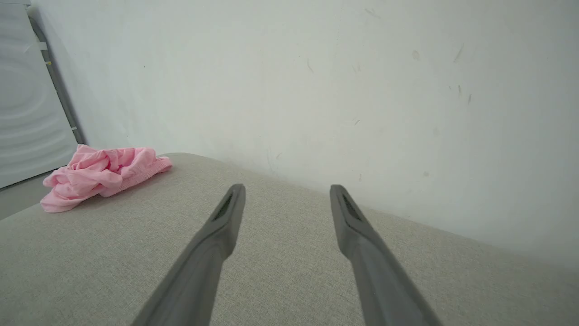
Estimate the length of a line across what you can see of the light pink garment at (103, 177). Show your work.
Real span ~ 8.9 cm
Endpoints: (94, 149), (110, 195)
Span in pixels = sqrt((110 - 94)**2 + (195 - 149)**2) = 49 px
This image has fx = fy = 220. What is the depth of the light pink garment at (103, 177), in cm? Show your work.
Depth = focal length * real span / span in pixels = 220 * 8.9 / 49 = 40.0 cm
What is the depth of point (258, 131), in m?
0.625
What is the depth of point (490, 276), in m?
0.259
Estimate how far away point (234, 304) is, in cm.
22.5
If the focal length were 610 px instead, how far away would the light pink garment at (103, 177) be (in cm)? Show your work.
Depth = focal length * real span / span in pixels = 610 * 8.9 / 49 = 110.8 cm
